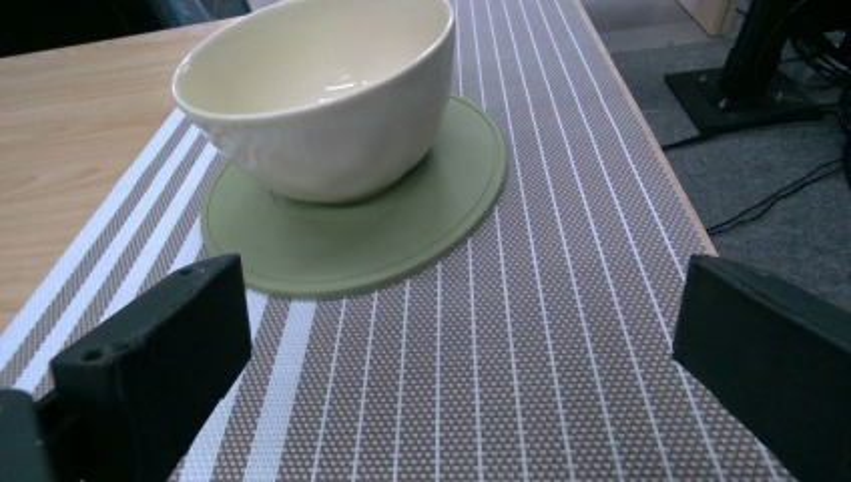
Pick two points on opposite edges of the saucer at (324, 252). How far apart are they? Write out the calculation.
Real size: about 14.5 cm
Opposite edges: (209, 253), (504, 166)
Size in pixels = sqrt((504 - 209)^2 + (253 - 166)^2) = 308 px
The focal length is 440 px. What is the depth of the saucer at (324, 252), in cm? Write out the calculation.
Depth = focal length * real size / size in pixels = 440 * 14.5 / 308 = 20.7 cm
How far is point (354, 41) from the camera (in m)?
0.237
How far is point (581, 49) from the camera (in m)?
0.282
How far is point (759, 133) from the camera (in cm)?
117.5
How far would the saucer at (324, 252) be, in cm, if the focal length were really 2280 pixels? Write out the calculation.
Depth = focal length * real size / size in pixels = 2280 * 14.5 / 308 = 107.3 cm
